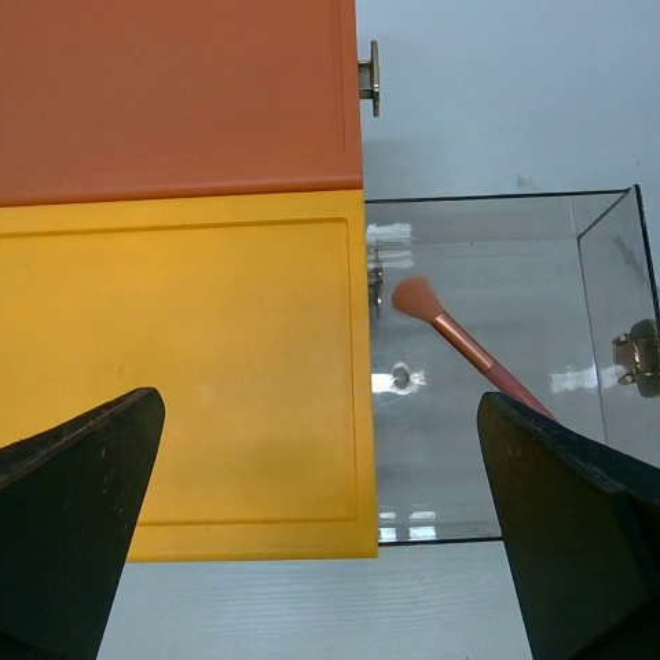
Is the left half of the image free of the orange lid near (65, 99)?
no
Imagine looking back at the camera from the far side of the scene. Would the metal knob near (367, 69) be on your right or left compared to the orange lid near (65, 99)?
left
